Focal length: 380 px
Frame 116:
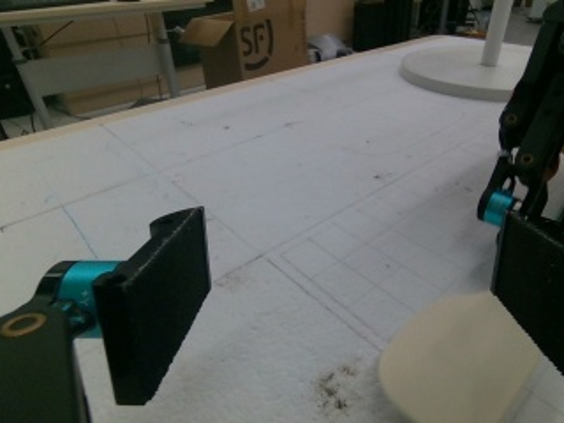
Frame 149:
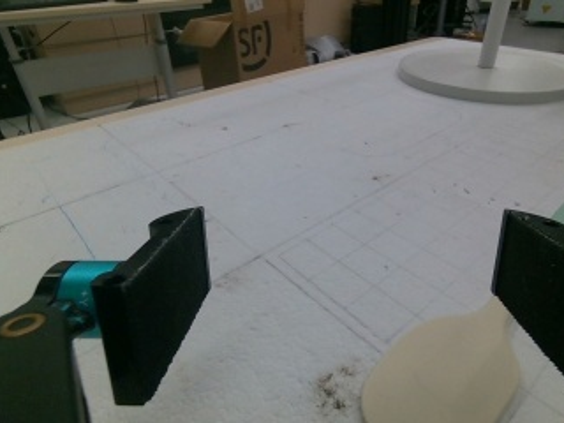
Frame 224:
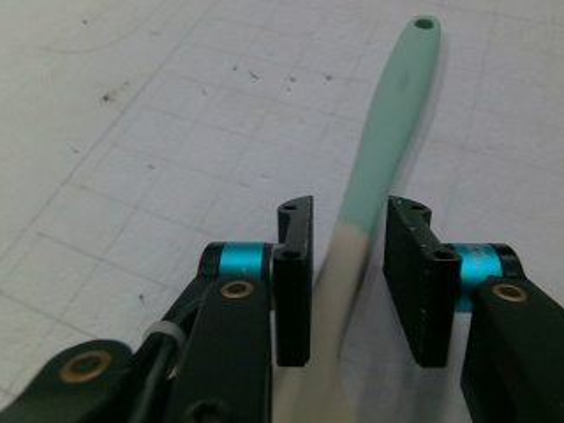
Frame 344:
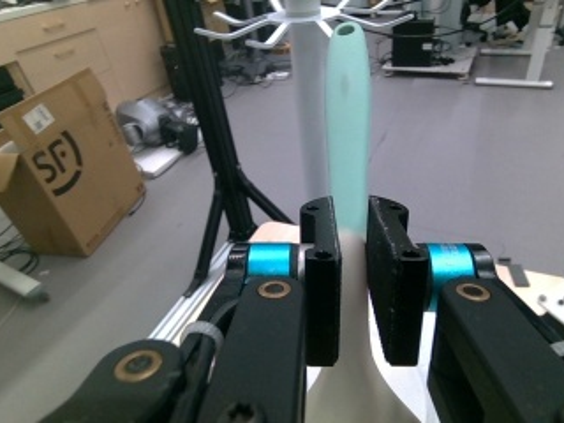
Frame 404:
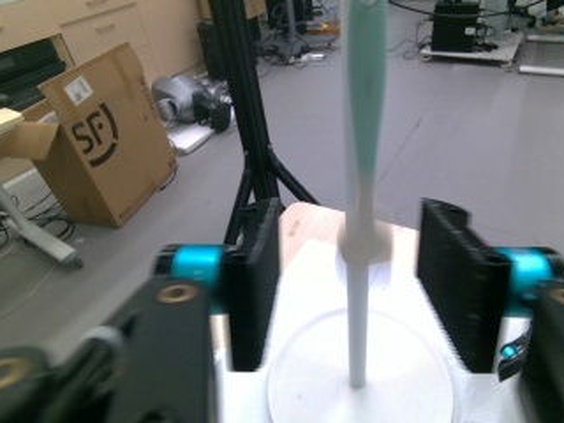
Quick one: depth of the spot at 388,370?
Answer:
0.435 metres.
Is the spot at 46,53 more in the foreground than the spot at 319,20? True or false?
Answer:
True.
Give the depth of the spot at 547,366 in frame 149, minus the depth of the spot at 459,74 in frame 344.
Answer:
-2.508 metres.
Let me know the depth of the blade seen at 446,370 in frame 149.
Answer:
0.138 metres.
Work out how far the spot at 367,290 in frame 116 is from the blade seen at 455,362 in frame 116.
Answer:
0.053 metres.
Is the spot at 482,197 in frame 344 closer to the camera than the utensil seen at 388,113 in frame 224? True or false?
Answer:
False.
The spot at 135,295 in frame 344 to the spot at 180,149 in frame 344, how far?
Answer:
1.095 metres.
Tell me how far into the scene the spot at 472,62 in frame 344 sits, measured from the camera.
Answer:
2.843 metres.
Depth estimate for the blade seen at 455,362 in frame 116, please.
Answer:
0.128 metres.
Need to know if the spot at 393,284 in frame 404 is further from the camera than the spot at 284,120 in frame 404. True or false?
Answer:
False.
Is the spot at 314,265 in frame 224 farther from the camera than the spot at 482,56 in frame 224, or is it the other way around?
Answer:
The spot at 482,56 in frame 224.
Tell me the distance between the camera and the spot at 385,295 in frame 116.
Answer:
0.171 metres.
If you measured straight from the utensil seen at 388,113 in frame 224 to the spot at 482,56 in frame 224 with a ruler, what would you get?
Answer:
0.051 metres.
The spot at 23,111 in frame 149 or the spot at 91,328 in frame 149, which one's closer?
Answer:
The spot at 91,328 in frame 149.
